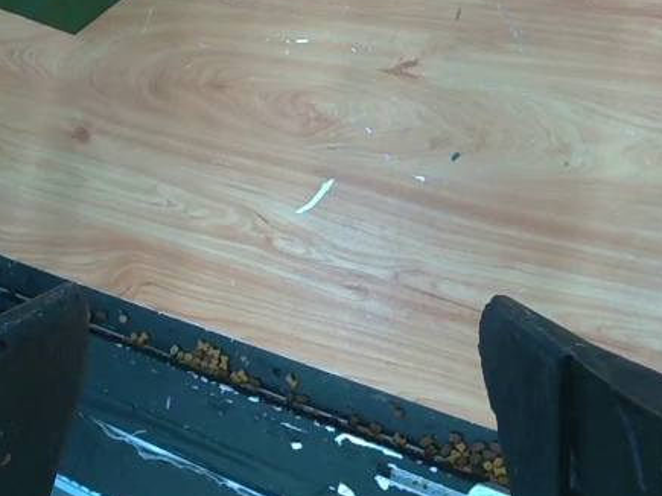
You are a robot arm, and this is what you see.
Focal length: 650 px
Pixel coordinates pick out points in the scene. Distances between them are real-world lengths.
- how far away is point (x=232, y=247) from point (x=563, y=487)
- approximately 37.8 centimeters
- Of point (x=519, y=341) and point (x=346, y=355), is the latter farther from the camera? Yes or no?
- yes
- From where this photo was taken, how far away is point (x=180, y=435)?
- approximately 48.0 centimeters
- If you measured from the camera, would point (x=343, y=239) or point (x=563, y=487) be closer?
- point (x=563, y=487)
- Kindly provide the distance between point (x=180, y=435) and point (x=314, y=432).
- approximately 10.7 centimeters
- How much distance separates the camera from point (x=314, y=432)?
- approximately 44.2 centimeters
- please estimate depth for point (x=232, y=247)
- approximately 46.1 centimeters
